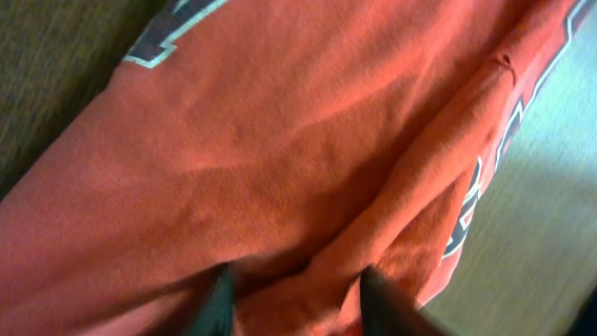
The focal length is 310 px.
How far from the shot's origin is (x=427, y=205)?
11.1cm

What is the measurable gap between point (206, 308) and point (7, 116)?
7.9 cm

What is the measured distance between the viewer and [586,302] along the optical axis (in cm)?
29.8

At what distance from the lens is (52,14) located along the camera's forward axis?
3.29 inches

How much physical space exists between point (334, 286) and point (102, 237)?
0.07 meters

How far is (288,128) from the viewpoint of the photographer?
0.09 m

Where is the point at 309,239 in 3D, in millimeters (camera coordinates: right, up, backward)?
(4, -24, -104)

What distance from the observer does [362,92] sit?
0.322 feet

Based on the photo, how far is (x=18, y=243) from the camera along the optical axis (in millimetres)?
82

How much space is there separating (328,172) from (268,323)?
0.05m

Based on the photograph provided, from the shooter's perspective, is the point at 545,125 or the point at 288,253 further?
the point at 545,125

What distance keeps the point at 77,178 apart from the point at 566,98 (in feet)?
0.83

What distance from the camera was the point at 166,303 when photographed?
0.10 metres

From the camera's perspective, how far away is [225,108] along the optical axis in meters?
0.09

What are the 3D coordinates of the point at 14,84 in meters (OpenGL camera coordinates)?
(-0.078, 0.023, -0.085)

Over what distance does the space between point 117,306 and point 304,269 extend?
58 mm

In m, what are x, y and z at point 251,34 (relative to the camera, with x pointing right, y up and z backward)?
(-0.013, 0.038, -0.088)

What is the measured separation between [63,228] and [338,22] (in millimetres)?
97

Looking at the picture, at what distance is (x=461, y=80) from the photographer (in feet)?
0.36

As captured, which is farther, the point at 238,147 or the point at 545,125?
the point at 545,125
